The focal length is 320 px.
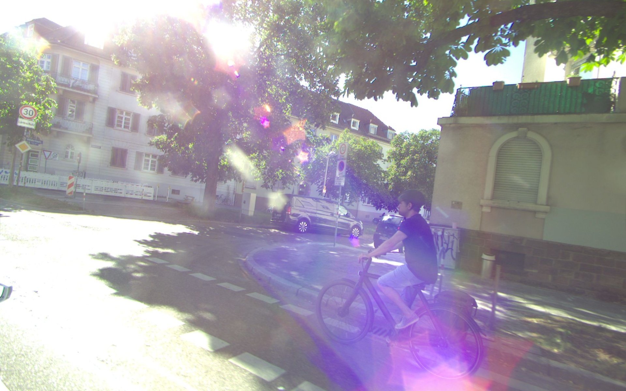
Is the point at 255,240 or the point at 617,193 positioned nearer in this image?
the point at 617,193

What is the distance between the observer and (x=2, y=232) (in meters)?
7.01

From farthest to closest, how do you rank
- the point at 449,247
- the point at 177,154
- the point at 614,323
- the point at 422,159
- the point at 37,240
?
the point at 422,159 → the point at 177,154 → the point at 37,240 → the point at 614,323 → the point at 449,247

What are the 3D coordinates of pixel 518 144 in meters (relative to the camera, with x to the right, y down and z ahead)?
(5.37, -1.50, 8.46)

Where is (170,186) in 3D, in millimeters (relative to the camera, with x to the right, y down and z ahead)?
(-14046, -1694, 31350)

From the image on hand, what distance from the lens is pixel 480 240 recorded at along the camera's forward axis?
28.3ft

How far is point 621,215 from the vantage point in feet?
23.8

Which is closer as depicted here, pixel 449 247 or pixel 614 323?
pixel 449 247

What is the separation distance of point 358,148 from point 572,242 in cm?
1553

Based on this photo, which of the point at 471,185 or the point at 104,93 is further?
the point at 104,93

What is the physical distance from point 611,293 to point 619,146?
3229mm

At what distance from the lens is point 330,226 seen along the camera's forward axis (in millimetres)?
16877

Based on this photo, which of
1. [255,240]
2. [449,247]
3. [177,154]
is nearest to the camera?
[449,247]

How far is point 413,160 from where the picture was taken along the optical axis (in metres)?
28.0

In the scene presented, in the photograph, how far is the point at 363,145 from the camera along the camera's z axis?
23.4m

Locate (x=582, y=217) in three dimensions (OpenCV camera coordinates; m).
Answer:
(6.35, 0.29, 7.63)

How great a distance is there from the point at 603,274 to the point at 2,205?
18721mm

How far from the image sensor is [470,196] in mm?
8838

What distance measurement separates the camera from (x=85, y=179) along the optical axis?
24.8 metres

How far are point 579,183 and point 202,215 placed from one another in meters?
14.7

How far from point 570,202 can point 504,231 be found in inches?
61.0

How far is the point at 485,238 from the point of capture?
28.1 ft

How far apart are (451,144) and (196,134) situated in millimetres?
12343
